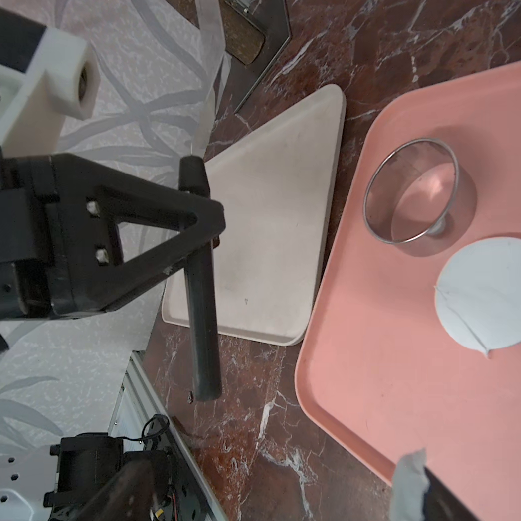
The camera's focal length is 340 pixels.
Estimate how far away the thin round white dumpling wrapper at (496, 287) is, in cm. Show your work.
Actual span: about 6.2 cm
Edges: (476, 242), (520, 342)
Apparent span = sqrt((520 - 476)^2 + (342 - 242)^2) = 109 px
Distance from the camera = focal length * actual span / apparent span = 340 * 6.2 / 109 = 19.3 cm
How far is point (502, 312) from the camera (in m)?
0.198
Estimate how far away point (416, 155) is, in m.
0.249
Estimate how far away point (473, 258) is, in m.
0.215
